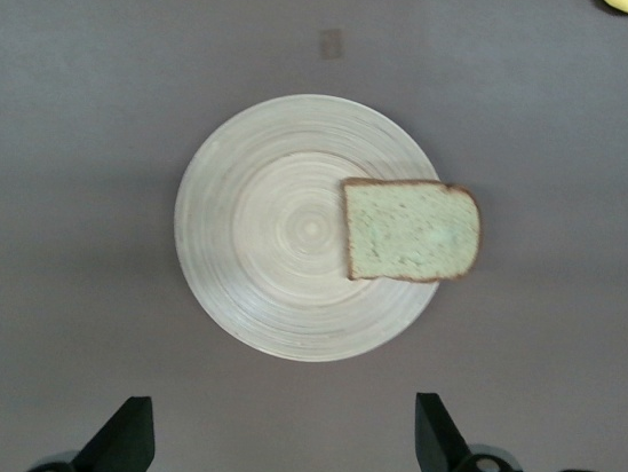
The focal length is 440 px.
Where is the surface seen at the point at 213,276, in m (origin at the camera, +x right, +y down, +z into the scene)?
(-0.117, 0.047, 0.513)

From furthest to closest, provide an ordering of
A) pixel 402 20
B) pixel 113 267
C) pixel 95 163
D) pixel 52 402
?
pixel 52 402
pixel 113 267
pixel 95 163
pixel 402 20

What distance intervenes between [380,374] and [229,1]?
1.548 ft

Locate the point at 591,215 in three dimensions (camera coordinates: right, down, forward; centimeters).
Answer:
(32.0, -2.3, 50.6)

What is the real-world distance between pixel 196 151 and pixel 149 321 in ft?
0.74

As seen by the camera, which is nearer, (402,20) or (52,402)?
(402,20)

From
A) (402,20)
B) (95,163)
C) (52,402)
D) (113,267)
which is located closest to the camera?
(402,20)

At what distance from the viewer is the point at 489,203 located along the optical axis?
1.671 ft

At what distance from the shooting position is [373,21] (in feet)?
1.52

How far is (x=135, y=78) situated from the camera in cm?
48.4

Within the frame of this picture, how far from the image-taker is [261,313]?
20.83 inches

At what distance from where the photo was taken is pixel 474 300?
0.54m

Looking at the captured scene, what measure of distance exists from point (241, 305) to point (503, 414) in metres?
0.37

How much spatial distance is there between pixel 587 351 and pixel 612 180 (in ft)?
0.71

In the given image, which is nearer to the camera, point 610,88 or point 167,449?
point 610,88

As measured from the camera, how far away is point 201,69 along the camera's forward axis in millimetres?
480

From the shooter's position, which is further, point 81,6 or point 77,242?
point 77,242

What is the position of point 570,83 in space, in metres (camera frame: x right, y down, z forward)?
(0.274, -0.164, 0.470)

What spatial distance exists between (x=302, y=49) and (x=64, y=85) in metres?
0.27

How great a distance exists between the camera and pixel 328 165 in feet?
1.61

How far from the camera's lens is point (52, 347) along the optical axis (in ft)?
1.89

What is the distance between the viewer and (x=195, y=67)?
1.575 feet

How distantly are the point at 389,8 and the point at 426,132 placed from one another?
0.440 ft
